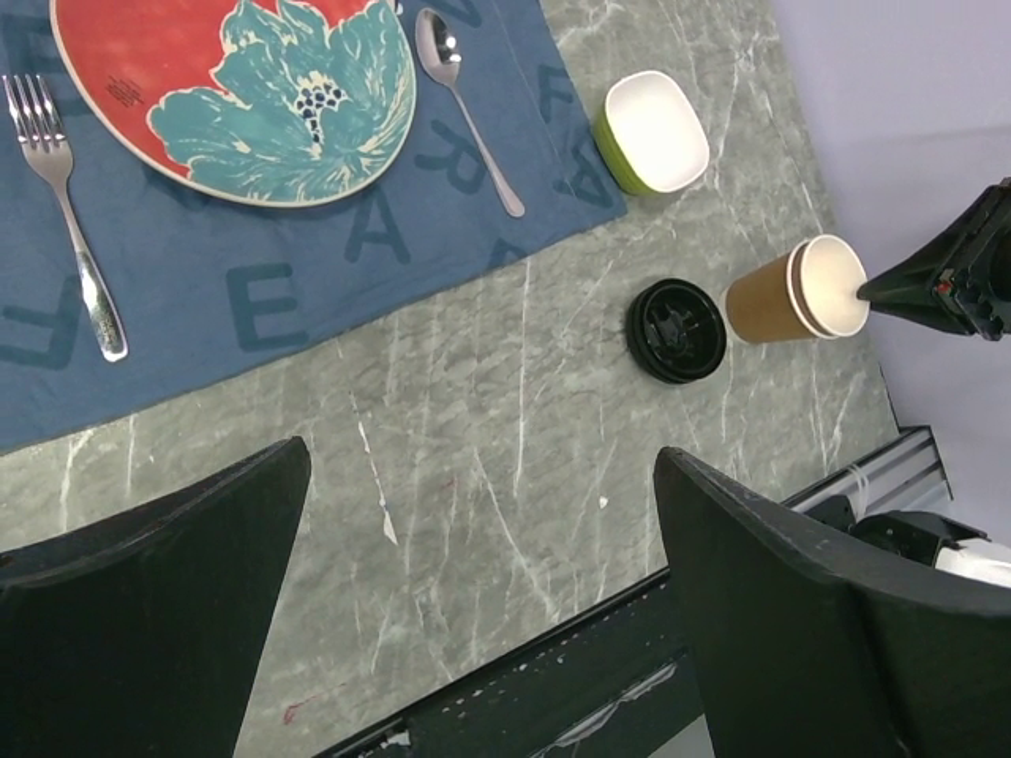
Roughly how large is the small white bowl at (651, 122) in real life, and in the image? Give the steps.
True size ≈ 10.2 cm
Edge pixels: (622, 79), (676, 188)
Size in the image = √((676 − 622)² + (188 − 79)²) = 122 px
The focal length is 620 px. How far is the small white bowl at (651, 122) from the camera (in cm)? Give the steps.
Distance from the camera = focal length × true size / size in the image = 620 × 10.2 / 122 = 51.8 cm
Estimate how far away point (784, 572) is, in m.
0.08
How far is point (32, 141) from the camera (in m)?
0.35
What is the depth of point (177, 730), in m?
0.09
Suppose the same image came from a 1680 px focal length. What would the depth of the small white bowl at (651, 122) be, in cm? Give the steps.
Distance from the camera = focal length × true size / size in the image = 1680 × 10.2 / 122 = 140.5 cm
